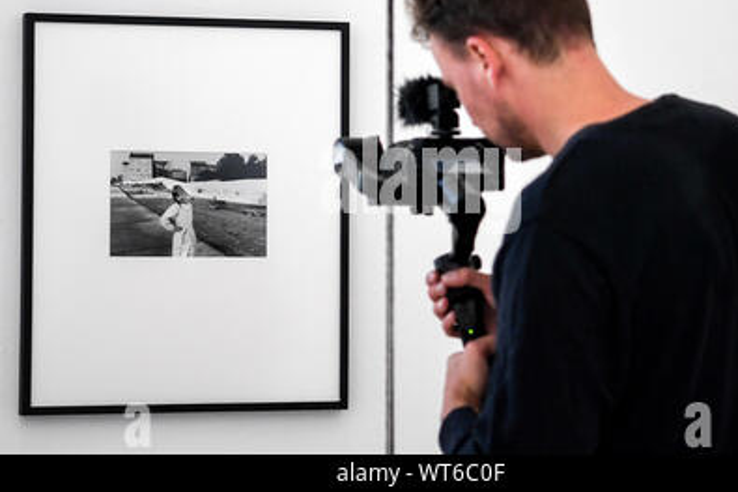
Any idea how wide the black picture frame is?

About 55 centimeters

